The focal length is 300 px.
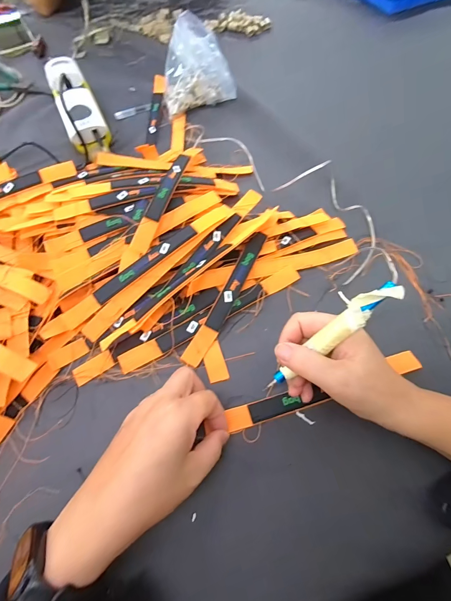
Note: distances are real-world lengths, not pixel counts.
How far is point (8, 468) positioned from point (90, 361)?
116 millimetres

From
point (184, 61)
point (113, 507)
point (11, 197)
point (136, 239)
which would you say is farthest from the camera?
point (184, 61)

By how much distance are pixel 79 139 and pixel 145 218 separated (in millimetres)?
189

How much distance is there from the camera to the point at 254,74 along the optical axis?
559mm

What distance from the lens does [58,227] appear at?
369 mm

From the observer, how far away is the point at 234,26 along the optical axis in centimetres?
62.1

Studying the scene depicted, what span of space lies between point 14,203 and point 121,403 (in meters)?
0.300

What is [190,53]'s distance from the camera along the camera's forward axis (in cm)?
45.1

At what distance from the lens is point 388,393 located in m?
0.232

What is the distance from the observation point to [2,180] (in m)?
0.394

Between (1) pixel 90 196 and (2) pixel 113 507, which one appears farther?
(1) pixel 90 196

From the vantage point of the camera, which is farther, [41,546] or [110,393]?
[110,393]

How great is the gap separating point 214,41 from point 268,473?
62.6cm

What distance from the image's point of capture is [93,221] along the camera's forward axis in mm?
369

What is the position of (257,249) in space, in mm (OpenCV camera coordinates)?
(40, -62, 362)

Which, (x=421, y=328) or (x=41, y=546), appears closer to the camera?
(x=41, y=546)

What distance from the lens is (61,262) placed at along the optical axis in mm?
356

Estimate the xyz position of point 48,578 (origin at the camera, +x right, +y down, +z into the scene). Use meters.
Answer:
(-0.102, 0.161, 0.172)

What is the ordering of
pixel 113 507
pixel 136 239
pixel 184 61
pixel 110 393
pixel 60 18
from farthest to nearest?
1. pixel 60 18
2. pixel 184 61
3. pixel 136 239
4. pixel 110 393
5. pixel 113 507

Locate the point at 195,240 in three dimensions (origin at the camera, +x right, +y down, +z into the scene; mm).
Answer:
(-35, -71, 349)

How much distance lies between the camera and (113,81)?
1.845 feet

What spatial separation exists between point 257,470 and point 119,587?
0.135 meters

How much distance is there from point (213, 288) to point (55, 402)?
205 millimetres
